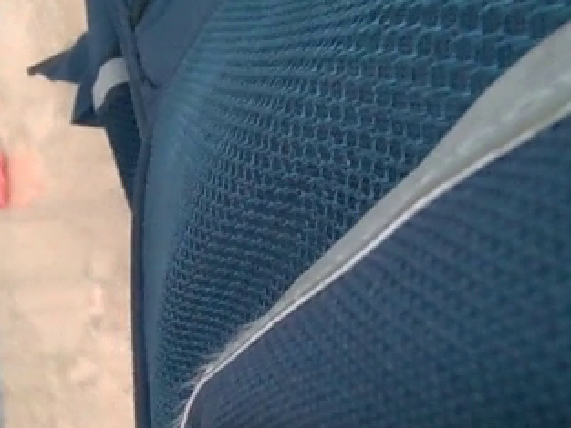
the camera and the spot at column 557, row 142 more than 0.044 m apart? Yes
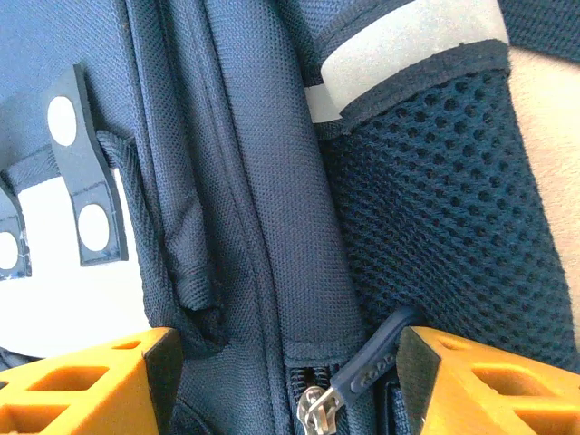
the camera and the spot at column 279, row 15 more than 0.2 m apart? No
